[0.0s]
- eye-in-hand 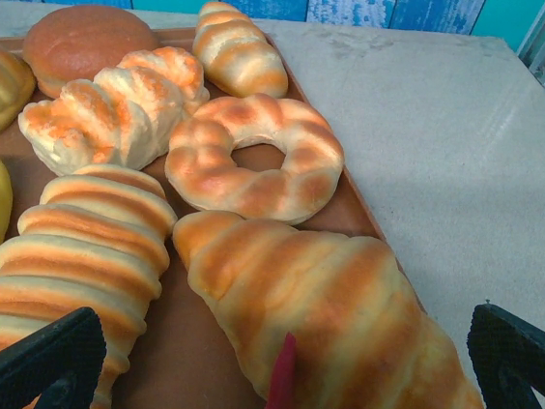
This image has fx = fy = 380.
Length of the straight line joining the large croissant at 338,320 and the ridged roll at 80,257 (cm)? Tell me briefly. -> That's roughly 10.2 centimeters.
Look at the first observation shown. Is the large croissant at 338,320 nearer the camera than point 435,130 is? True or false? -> true
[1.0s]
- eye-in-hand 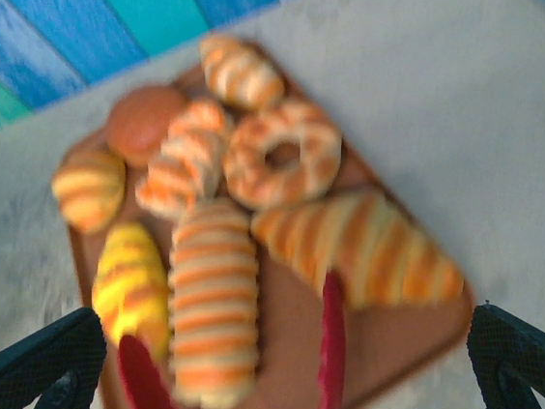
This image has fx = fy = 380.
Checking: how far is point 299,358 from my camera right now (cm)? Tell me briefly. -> That's 26.3 centimeters.
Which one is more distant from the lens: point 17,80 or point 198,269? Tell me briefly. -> My answer is point 17,80.
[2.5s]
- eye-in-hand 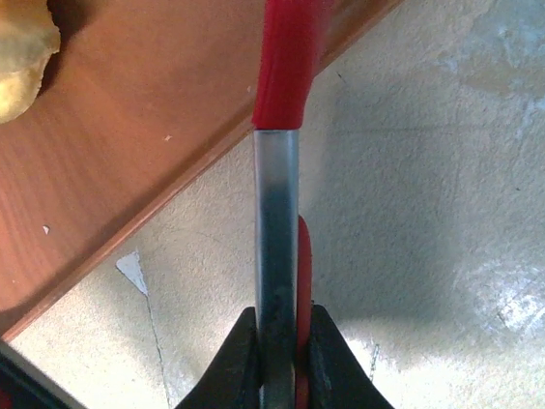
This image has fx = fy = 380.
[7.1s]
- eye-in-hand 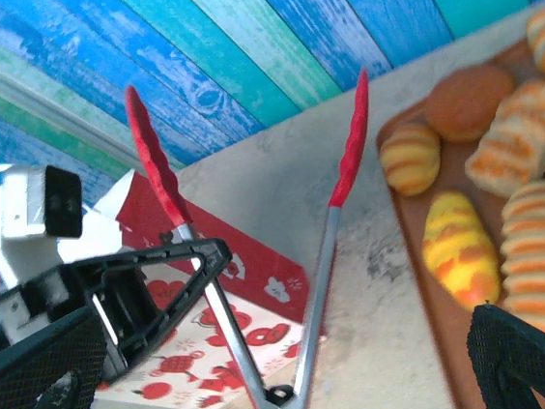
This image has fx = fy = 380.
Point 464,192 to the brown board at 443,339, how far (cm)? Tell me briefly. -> Roughly 15.5 centimeters.
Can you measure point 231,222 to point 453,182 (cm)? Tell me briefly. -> 39.2 centimeters or so.
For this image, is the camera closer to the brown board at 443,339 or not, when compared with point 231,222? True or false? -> true
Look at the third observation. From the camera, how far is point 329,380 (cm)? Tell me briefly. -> It's roughly 6.1 centimeters from the lens.
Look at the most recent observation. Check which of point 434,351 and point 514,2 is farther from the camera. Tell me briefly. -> I'd go with point 514,2.
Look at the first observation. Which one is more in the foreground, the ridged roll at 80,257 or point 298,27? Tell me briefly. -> Pretty sure it's the ridged roll at 80,257.
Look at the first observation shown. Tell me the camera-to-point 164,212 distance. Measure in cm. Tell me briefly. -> It's 18.5 centimeters away.
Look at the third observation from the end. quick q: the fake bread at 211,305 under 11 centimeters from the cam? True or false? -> false
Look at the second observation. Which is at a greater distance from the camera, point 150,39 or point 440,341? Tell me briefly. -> Point 150,39, by depth.
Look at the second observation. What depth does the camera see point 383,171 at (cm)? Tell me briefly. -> Approximately 30.9 centimeters.
